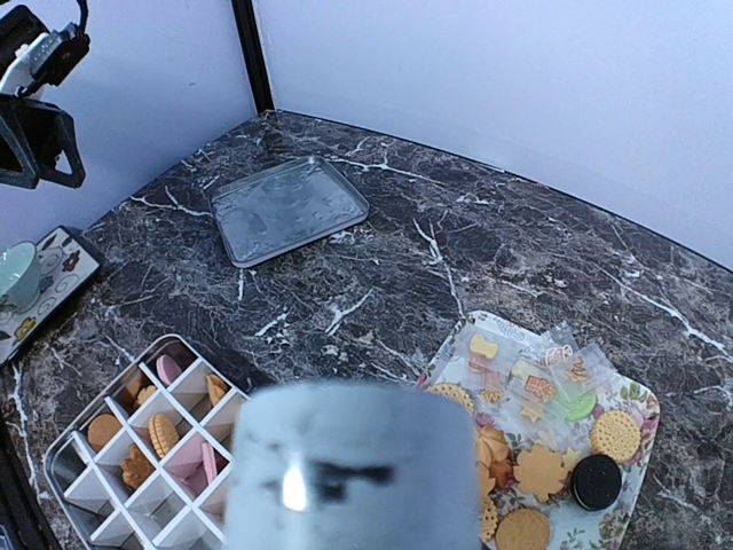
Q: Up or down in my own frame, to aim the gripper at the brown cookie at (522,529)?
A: In the gripper frame, the vertical direction toward the brown cookie at (522,529) is down.
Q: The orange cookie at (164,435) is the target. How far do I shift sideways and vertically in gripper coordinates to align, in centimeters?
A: Move the gripper 15.0 cm to the left and 13.9 cm down.
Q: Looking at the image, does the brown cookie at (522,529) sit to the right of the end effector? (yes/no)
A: Yes.
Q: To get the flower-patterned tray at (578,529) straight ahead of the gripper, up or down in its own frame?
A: It's down.
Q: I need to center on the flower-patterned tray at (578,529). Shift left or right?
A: Easy: right.
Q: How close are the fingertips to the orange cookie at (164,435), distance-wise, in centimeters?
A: 23.7 cm, roughly.
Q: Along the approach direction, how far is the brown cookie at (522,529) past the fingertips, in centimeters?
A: Roughly 6.0 cm.
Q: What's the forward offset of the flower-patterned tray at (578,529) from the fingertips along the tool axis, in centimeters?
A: The flower-patterned tray at (578,529) is 5.5 cm ahead.
